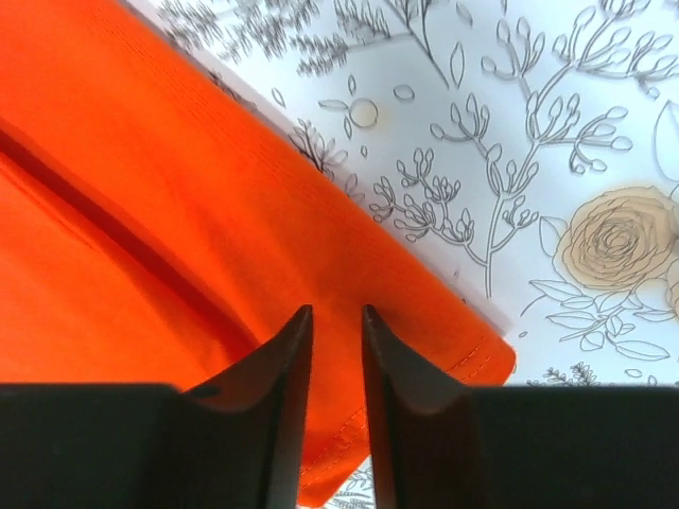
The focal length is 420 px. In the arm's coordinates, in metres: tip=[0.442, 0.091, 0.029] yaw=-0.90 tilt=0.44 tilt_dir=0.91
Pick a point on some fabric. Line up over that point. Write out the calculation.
Fabric: at (171, 230)
Going straight down, the gripper lands at: (338, 300)
Offset right in the image ~ -0.064 m
Offset up in the image ~ 0.024 m
Image right, in the arm's axes = (cos(yaw), sin(yaw)) = (cos(-0.90), sin(-0.90)) = (0.622, -0.783)
Image up, in the arm's axes = (-sin(yaw), cos(yaw)) = (0.783, 0.622)
Move = offset right * image right + offset up * image up = -0.064 * (0.622, -0.783) + 0.024 * (0.783, 0.622) = (-0.021, 0.065) m
Goal = tip + move = (0.442, 0.091) + (-0.021, 0.065) = (0.421, 0.156) m
Length of the move = sqrt((-0.021)**2 + 0.065**2) = 0.068 m
Already lined up (within 0.02 m)? 0.068 >= 0.02, so no
